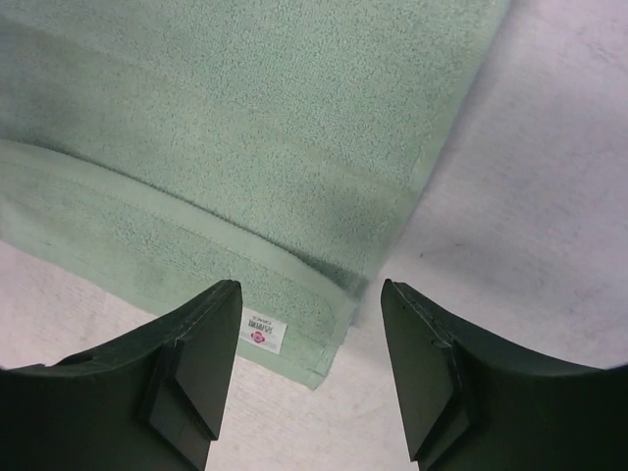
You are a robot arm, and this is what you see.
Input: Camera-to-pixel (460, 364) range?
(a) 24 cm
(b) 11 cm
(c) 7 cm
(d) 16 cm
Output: (c)
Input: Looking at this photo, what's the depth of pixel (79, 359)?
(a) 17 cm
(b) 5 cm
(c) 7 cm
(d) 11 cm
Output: (c)
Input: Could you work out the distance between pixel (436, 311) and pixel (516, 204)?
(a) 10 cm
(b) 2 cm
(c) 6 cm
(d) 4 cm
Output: (a)
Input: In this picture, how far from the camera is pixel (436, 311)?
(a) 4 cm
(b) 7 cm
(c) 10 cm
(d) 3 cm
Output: (c)
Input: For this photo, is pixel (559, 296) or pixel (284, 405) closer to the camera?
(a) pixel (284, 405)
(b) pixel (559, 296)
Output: (b)
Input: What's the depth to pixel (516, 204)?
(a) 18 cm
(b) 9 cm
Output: (a)
